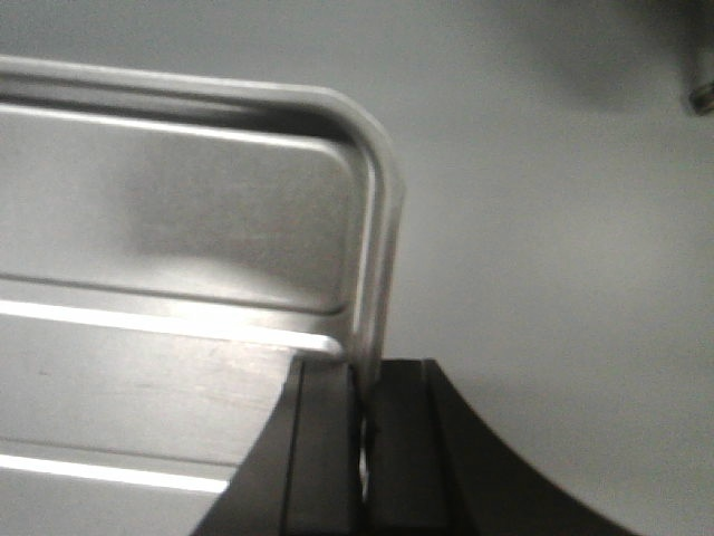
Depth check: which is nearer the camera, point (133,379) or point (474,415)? point (474,415)
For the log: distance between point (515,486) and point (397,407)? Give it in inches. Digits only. 1.1
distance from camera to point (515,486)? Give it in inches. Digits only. 2.8
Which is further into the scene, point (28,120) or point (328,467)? point (28,120)
